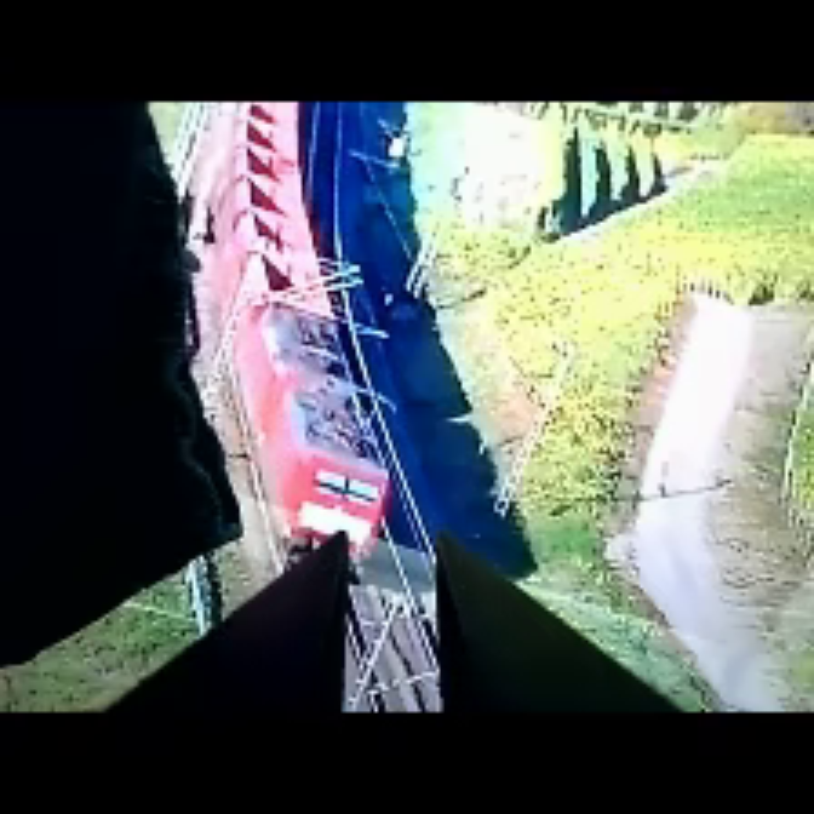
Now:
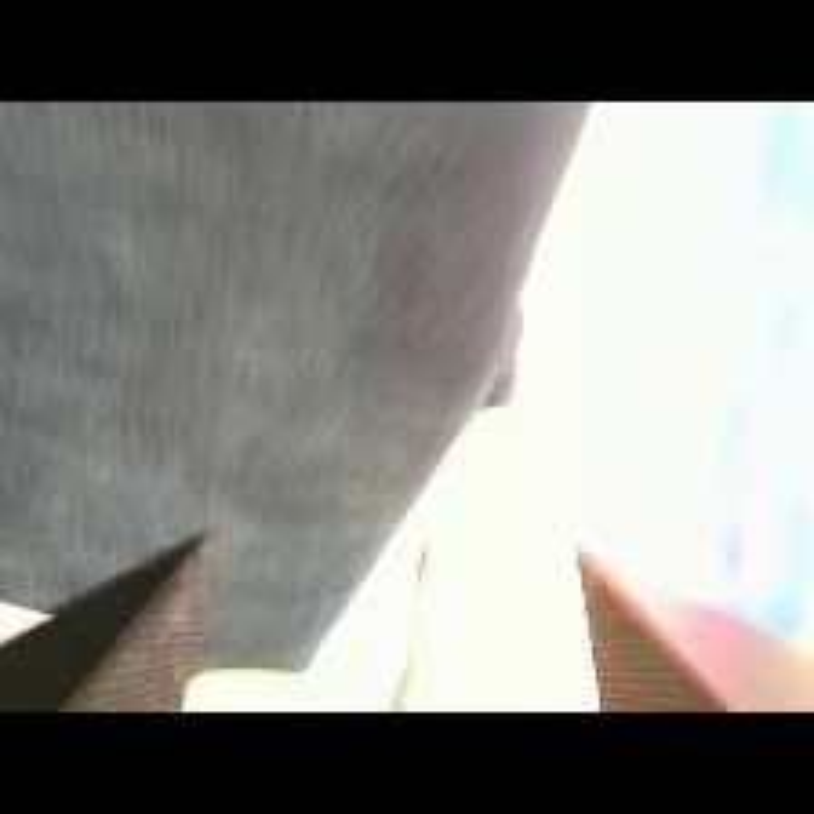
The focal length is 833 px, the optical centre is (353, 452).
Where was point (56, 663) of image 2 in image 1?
on the gripper
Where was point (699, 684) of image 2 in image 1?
moved
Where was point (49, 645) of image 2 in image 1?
on the gripper
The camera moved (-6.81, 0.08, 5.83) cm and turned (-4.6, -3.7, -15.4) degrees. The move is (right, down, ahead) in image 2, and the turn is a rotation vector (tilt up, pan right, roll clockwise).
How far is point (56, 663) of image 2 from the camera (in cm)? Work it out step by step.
Same point in image 1: it moves with the camera, so can't triangulate
Depth by eye ≈ 11.2 cm
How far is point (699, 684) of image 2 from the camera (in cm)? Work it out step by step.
Same point in image 1: it moved, so can't triangulate
Depth by eye ≈ 11.0 cm
